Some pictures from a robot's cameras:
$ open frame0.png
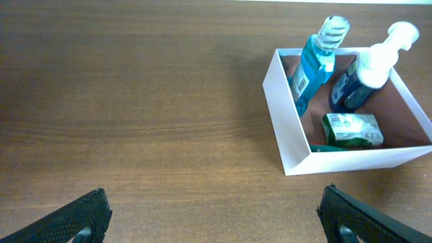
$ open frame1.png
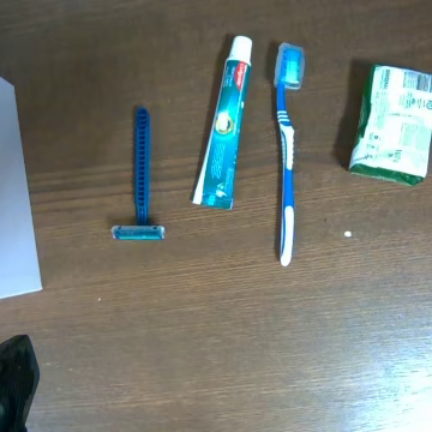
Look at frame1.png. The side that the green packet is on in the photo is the right.
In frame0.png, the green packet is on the right.
